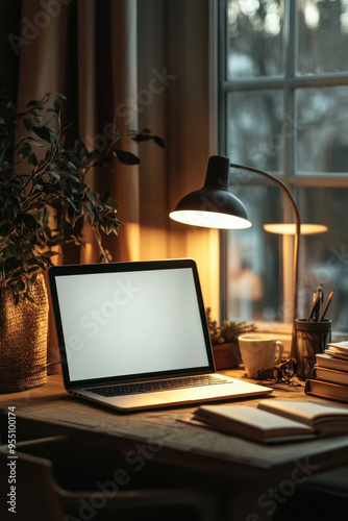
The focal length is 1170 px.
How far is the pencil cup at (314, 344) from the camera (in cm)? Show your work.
Opposite edges: (304, 319), (304, 380)
Real size ≈ 11.5 cm
Size in pixels = 380 - 319 = 61 px
Distance = focal length * real size / size in pixels = 1170 * 11.5 / 61 = 220.6 cm
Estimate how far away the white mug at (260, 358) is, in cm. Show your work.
Opposite edges: (256, 333), (256, 378)
Real size ≈ 8.6 cm
Size in pixels = 378 - 333 = 45 px
Distance = focal length * real size / size in pixels = 1170 * 8.6 / 45 = 223.6 cm
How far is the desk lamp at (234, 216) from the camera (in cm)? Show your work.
Opposite edges: (169, 212), (296, 357)
Real size ≈ 36.2 cm
Size in pixels = sqrt((296 - 169)^2 + (357 - 212)^2) = 193 px
Distance = focal length * real size / size in pixels = 1170 * 36.2 / 193 = 219.5 cm
